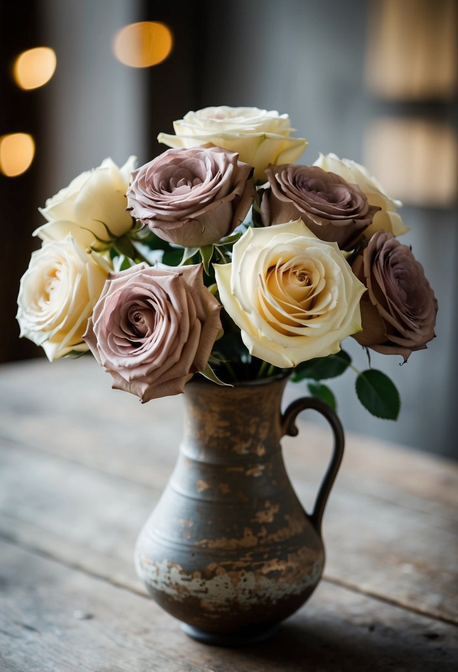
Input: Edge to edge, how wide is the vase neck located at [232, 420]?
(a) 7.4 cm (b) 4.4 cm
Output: a
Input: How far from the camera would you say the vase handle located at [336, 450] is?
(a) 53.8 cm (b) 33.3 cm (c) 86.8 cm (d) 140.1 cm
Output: c
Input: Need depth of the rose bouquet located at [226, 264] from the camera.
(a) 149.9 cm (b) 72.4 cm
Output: b
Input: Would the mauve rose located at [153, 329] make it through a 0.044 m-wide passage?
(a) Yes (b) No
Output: b
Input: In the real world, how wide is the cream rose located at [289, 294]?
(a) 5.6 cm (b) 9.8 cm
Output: b
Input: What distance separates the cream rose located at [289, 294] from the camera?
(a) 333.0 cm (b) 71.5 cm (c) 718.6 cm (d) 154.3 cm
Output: b
